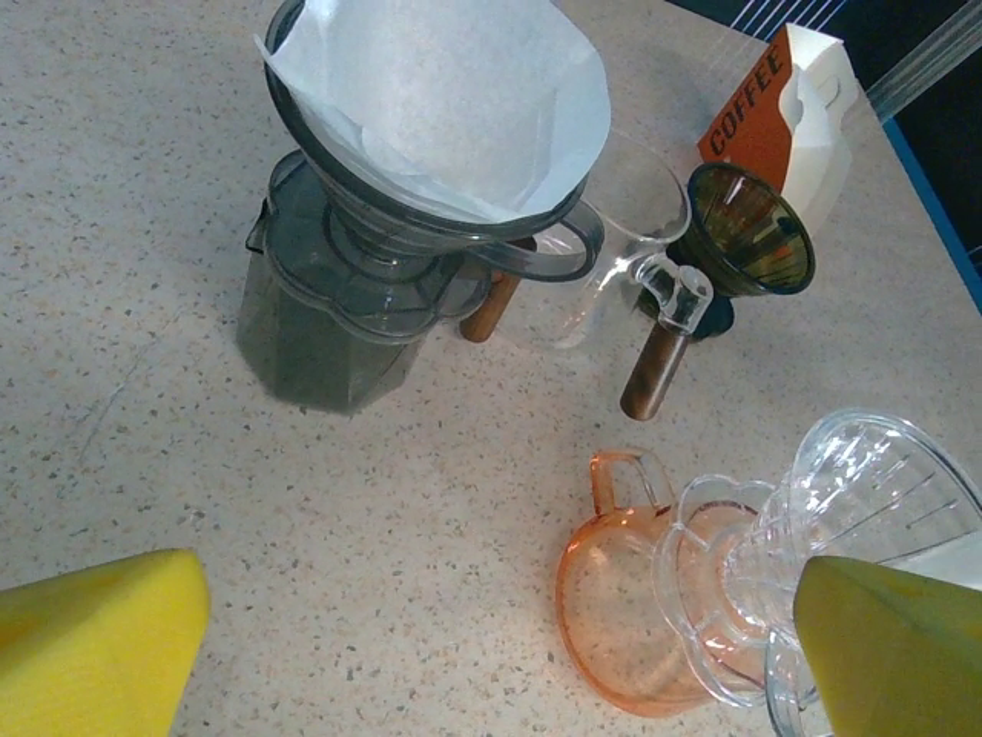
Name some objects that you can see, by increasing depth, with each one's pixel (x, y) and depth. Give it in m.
1. white paper coffee filter: [476, 111]; 0.205 m
2. clear coffee dripper: [668, 605]; 0.242 m
3. orange glass mug: [614, 627]; 0.320 m
4. clear glass pitcher: [642, 208]; 0.326 m

